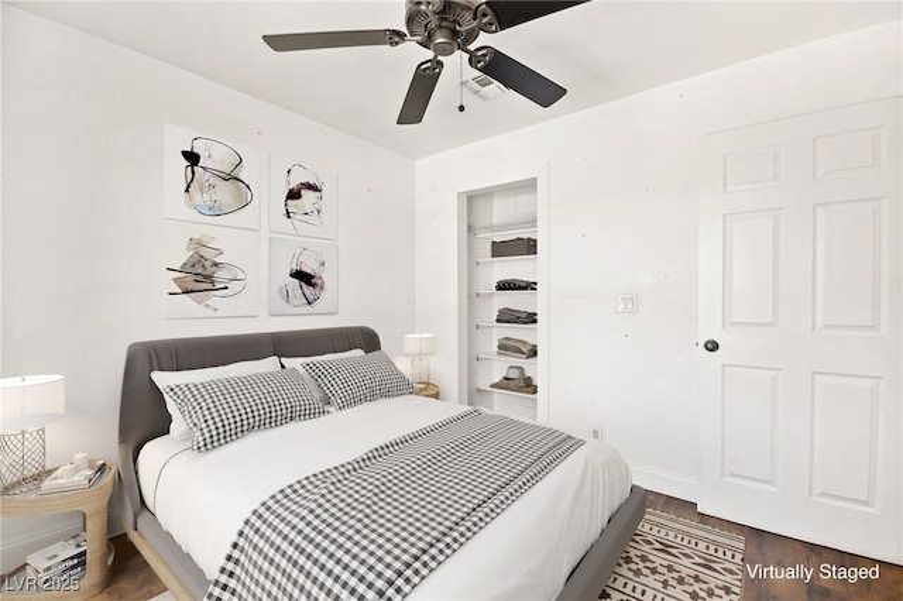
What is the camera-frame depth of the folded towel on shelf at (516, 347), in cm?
365.7
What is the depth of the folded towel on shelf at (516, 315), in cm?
365.6
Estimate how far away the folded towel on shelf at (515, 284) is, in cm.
363.5
